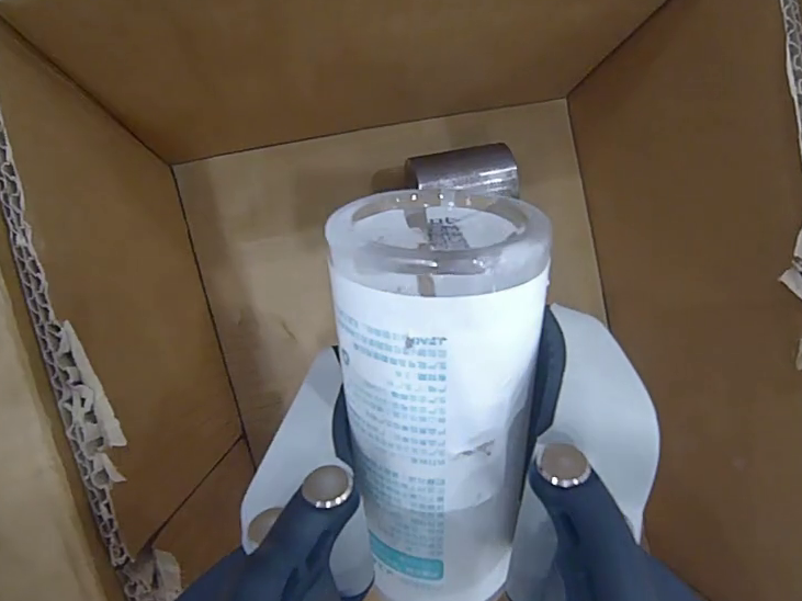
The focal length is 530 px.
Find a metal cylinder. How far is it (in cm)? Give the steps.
Location: (483, 169)
Opposite edges: (405, 169), (517, 169)
Size in pixels = 517 - 405 = 112 px
Real size: about 5.5 cm
Distance = focal length * real size / size in pixels = 530 * 5.5 / 112 = 26.0 cm
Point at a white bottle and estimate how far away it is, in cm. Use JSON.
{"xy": [439, 281], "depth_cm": 8.0}
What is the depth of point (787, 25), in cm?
15.7
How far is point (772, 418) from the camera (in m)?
0.202
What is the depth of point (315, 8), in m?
0.160
